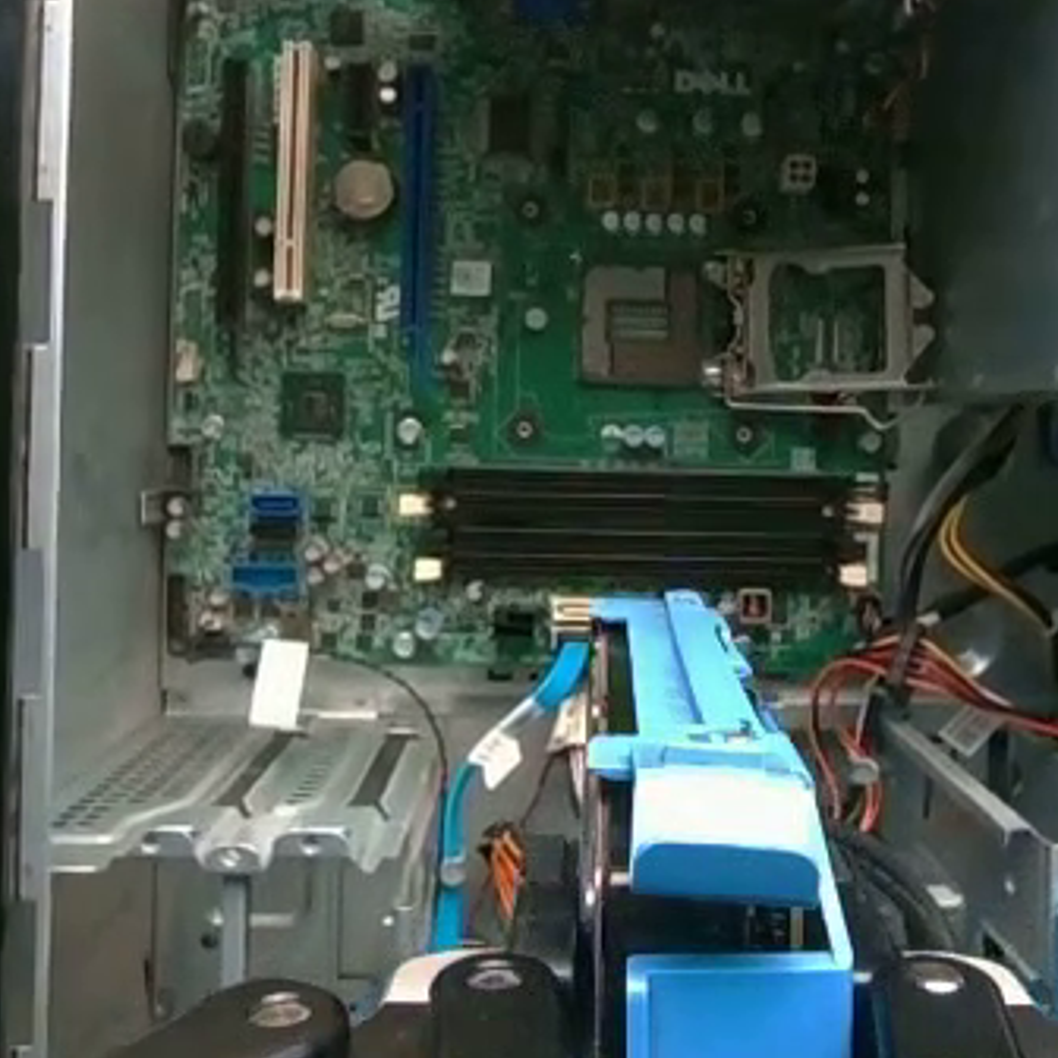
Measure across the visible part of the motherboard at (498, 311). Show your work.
True size: about 25.0 cm
Opposite edges: (173, 302), (922, 324)
Size in the image = sqrt((922 - 173)^2 + (324 - 302)^2) = 749 px
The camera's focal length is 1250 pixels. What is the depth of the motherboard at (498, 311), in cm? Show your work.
Depth = focal length * true size / size in the image = 1250 * 25.0 / 749 = 41.7 cm
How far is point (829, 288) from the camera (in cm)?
42.7
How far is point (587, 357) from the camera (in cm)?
42.4
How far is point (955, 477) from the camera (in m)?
0.419
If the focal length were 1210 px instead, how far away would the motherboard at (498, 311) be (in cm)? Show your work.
Depth = focal length * true size / size in the image = 1210 * 25.0 / 749 = 40.4 cm
